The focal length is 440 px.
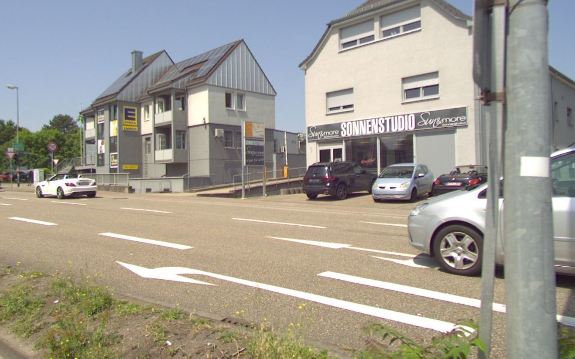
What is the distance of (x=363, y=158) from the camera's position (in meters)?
29.2

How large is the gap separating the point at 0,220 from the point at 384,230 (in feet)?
36.0

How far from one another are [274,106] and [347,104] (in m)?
15.1

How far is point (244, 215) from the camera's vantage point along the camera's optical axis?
13060 millimetres

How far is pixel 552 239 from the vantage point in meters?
4.92

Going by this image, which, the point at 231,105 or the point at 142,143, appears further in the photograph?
the point at 142,143

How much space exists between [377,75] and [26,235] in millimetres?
19095

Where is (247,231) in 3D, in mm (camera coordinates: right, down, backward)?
(-898, 1114, -9642)

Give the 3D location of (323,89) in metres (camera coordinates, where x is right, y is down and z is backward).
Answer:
(2.12, -5.19, -25.99)

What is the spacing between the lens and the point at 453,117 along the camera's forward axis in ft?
68.7

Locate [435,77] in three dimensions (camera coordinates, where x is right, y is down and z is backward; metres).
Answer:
(7.17, -4.83, -21.76)

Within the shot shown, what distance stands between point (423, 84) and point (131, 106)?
28069 mm

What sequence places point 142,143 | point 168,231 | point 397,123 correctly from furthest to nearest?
point 142,143 > point 397,123 > point 168,231

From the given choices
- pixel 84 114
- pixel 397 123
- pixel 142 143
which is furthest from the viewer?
pixel 84 114

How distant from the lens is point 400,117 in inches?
893

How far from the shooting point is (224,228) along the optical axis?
999cm

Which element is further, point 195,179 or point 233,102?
point 233,102

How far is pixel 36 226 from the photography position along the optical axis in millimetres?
10798

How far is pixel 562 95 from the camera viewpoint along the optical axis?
3309 cm

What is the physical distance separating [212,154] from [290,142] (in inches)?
607

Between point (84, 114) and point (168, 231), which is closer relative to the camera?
point (168, 231)

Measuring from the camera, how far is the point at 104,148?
41.1 metres

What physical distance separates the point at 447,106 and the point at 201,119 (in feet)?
64.0
